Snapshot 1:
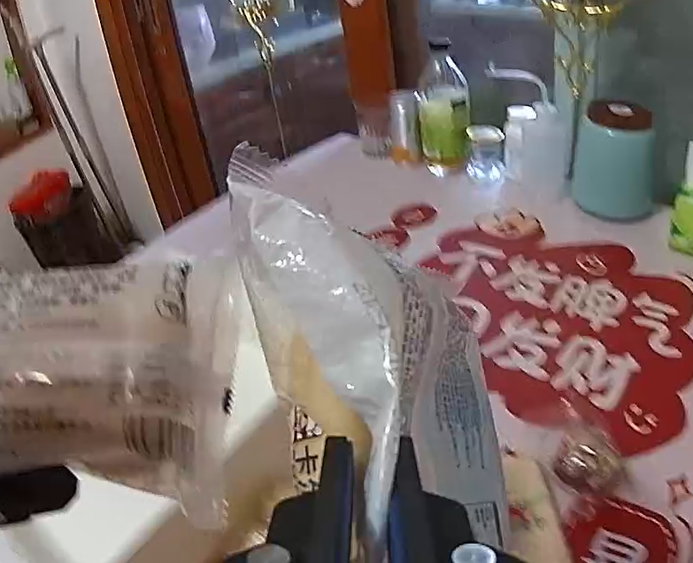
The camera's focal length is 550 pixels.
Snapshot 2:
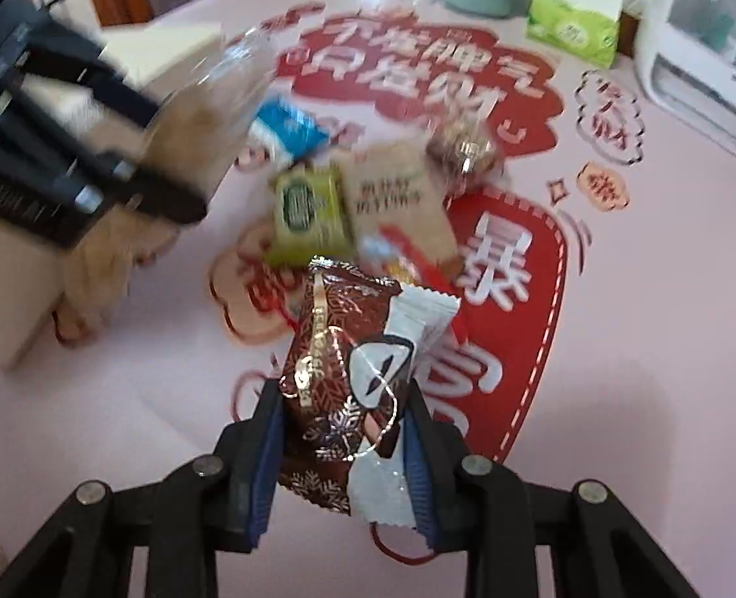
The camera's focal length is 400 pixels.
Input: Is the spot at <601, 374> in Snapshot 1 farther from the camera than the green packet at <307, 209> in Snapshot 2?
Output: Yes.
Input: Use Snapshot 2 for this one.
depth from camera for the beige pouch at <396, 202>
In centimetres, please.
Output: 24.2 cm.
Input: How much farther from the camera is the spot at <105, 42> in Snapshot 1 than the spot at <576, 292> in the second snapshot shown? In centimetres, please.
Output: 107.1 cm.
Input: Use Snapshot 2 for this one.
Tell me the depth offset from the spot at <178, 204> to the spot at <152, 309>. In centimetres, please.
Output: 8.0 cm.
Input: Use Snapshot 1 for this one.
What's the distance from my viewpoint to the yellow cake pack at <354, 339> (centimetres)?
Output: 12.4 cm.
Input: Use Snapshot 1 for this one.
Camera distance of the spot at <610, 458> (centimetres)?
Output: 33.7 cm.
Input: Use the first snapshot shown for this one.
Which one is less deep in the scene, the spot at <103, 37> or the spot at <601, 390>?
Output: The spot at <601, 390>.
